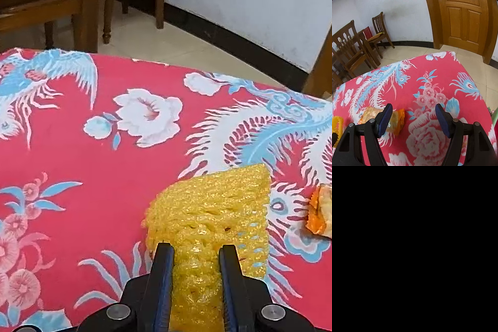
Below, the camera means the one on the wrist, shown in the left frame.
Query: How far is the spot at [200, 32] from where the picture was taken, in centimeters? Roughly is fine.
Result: 166 cm
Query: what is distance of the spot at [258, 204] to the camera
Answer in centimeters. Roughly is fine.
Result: 13 cm
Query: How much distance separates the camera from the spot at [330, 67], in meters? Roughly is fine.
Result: 1.21 m
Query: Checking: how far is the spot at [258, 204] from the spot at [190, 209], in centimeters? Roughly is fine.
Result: 3 cm
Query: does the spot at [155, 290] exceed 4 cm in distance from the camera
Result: yes
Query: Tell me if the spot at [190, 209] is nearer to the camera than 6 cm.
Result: no
